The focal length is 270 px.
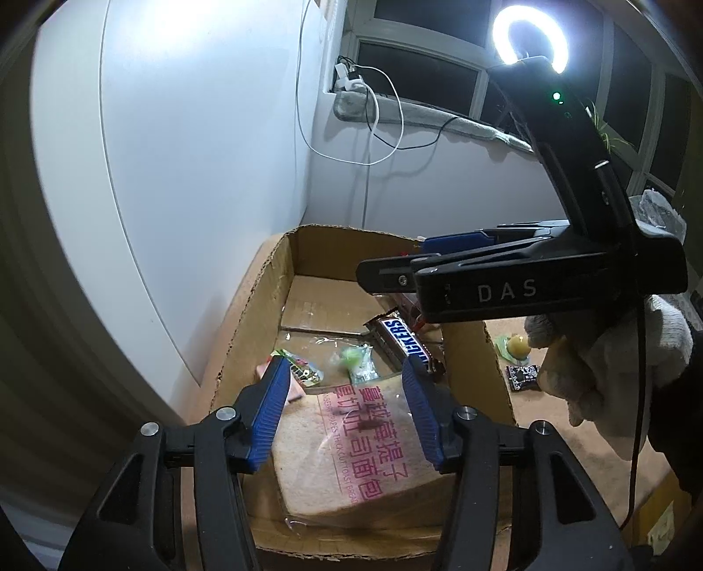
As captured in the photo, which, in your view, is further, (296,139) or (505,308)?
(296,139)

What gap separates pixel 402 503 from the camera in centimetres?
11.7

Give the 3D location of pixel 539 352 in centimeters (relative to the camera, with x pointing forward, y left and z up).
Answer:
(24.9, -22.3, -7.0)

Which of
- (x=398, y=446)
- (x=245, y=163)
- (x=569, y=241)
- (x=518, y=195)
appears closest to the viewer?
(x=569, y=241)

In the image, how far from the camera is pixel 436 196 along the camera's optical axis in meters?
0.682

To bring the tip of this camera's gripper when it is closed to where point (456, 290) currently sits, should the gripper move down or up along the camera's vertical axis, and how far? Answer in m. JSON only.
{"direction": "up", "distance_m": 0.035}

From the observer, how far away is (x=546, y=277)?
66 millimetres

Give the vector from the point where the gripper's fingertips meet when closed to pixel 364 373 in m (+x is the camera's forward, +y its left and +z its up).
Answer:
(0.075, -0.014, -0.029)

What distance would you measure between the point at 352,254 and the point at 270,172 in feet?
0.565

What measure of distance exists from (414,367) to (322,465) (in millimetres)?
77

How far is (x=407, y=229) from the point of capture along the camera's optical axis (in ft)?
2.476

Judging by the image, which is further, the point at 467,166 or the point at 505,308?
the point at 467,166

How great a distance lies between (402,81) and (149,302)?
1450 mm

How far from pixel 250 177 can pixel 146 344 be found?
213mm

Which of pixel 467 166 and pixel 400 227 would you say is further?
pixel 400 227

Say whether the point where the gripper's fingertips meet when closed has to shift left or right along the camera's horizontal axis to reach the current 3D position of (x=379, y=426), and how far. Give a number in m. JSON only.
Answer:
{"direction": "right", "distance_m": 0.019}

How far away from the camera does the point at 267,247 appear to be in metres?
0.342

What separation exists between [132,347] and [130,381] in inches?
1.24

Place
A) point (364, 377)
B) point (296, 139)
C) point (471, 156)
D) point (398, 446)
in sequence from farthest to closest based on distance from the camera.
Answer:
point (471, 156)
point (296, 139)
point (364, 377)
point (398, 446)

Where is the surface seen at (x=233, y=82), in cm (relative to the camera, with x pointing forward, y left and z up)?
(15.9, 9.4, 17.5)

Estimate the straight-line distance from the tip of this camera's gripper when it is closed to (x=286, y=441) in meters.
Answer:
0.059

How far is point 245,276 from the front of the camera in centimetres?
29.8

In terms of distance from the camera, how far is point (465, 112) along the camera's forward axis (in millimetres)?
1093

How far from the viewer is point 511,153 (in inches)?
22.40

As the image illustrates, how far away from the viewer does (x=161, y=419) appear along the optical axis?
0.496 feet

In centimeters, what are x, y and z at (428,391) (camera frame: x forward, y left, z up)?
(8.5, -2.8, -3.3)

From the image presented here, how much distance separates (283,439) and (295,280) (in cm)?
17.7
